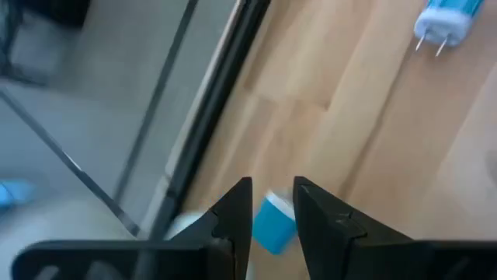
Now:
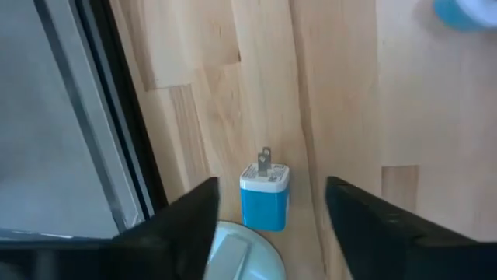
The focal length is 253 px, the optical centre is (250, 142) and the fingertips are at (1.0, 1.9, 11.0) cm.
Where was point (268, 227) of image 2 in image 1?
[265, 244]
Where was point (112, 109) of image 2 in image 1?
[212, 85]
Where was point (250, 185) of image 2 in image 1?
[275, 200]
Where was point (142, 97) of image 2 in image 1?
[238, 91]
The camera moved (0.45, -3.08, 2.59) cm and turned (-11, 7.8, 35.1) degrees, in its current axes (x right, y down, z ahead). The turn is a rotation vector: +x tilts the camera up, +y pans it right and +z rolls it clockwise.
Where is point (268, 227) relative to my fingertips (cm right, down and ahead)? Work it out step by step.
Same point in image 1: (265, 244)
Lens distortion: small
With the camera's turn undone = (265, 244) rotated by (11, -7.8, -35.1) degrees = (271, 178)
Disparity in y = 178 - 227 = -49 px
Pixels from centre = 178 - 142 = 36 px
Depth = (focal length · move down - pixels from centre · move ahead) / disparity = (253 · (-3.08) - 36 · 2.59) / (-49) = (-779.24 - 93.24) / (-49) = -872.48 / (-49) = 17.8 cm
Right of the camera = (x - centre x) · depth / focal length = (268 - 250) · 17.8 / 253 = 1.3 cm
Down from the camera = (y - centre y) · depth / focal length = (227 - 142) · 17.8 / 253 = 6.0 cm
From the fingertips = (right, down, depth) - fingertips = (1.3, 6.0, 17.8) - (1.0, 1.9, 11.0) = (0.3, 4.1, 6.8) cm
Between the fingers? no
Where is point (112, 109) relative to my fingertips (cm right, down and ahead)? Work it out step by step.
Same point in image 1: (212, 85)
Lens distortion: small
With the camera's turn undone = (212, 85) rotated by (11, -7.8, -35.1) degrees = (131, 78)
Disparity in y = 78 - 109 = -31 px
Pixels from centre = 78 - 142 = -64 px
Depth = (focal length · move down - pixels from centre · move ahead) / disparity = (253 · (-3.08) - (-64) · 2.59) / (-31) = (-779.24 - (-165.76)) / (-31) = -613.48 / (-31) = 19.8 cm
Right of the camera ≈ -11.0 cm
Down from the camera ≈ -2.6 cm
From the fingertips = (right, down, depth) - fingertips = (-11.0, -2.6, 19.8) - (1.0, 1.9, 11.0) = (-12.0, -4.5, 8.8) cm
Between the fingers? no
